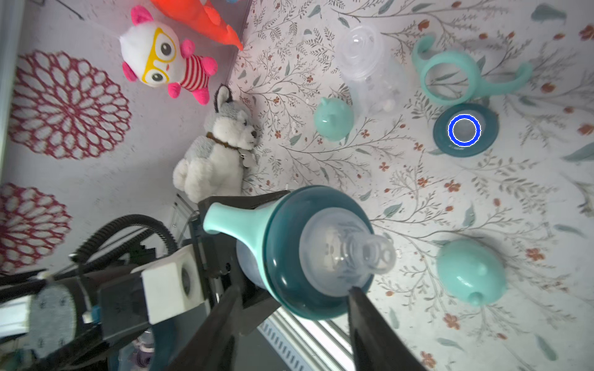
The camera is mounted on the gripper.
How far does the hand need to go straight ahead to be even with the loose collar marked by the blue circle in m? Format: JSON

{"estimate_m": 0.197}

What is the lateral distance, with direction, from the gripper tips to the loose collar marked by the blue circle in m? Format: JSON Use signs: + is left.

{"left_m": -0.210}

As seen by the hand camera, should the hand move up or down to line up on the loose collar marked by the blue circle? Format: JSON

{"estimate": "up"}

